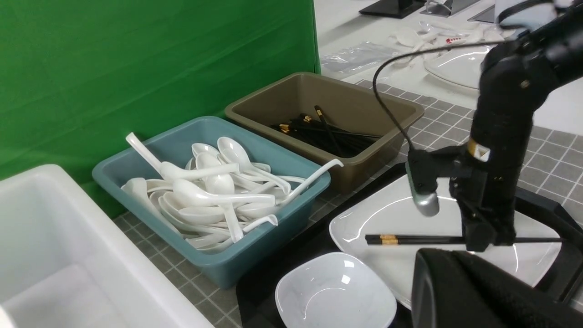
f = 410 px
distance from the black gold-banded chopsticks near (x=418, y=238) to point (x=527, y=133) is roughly 21.5cm
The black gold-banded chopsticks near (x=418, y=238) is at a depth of 56.9cm.
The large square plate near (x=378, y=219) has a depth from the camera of 60.7cm.
